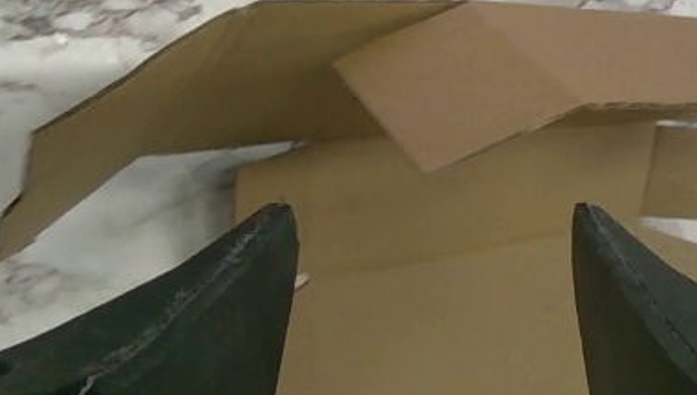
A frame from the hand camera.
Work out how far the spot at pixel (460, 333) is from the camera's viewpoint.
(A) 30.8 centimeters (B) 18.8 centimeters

A

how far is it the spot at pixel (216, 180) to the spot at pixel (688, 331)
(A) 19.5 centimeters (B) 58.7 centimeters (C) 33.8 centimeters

A

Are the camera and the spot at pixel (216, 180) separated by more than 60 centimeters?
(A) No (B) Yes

A

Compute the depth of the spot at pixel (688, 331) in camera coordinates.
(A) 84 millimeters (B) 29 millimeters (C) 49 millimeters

A

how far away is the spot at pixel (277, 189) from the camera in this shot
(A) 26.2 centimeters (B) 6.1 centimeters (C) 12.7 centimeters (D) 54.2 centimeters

A

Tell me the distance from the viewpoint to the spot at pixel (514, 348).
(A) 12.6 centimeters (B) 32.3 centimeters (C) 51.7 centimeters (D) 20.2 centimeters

B

